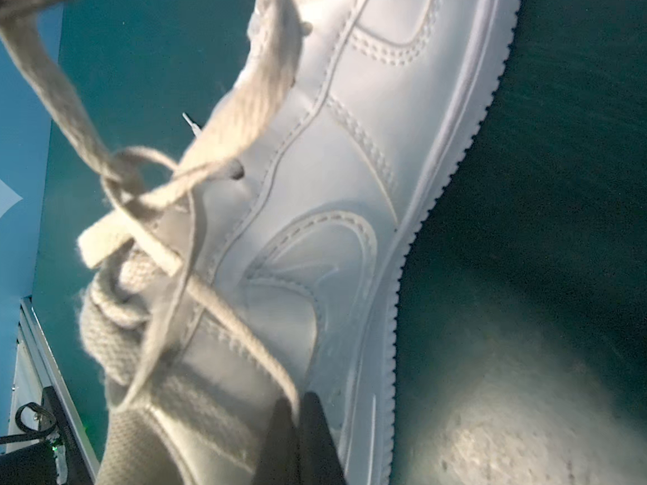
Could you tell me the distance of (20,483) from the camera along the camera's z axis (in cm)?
37.2

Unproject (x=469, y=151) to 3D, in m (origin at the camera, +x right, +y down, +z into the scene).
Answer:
(0.052, -0.031, 0.138)

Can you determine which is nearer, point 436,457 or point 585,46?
point 585,46

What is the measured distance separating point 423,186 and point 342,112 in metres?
0.038

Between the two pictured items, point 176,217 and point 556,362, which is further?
point 556,362

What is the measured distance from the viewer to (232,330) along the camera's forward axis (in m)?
0.088

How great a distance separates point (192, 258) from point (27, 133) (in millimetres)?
650

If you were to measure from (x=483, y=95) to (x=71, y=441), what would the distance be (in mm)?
500

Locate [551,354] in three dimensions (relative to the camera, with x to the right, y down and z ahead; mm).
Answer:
(69, 31, 127)

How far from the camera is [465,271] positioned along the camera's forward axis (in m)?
0.141

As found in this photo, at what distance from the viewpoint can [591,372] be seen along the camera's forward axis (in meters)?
0.121

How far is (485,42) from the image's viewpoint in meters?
0.111

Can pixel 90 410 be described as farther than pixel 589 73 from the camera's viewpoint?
Yes

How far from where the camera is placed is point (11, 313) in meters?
0.615

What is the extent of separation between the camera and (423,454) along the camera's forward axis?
155 millimetres

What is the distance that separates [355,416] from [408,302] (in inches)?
1.76

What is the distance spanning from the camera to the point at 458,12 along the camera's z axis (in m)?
0.101
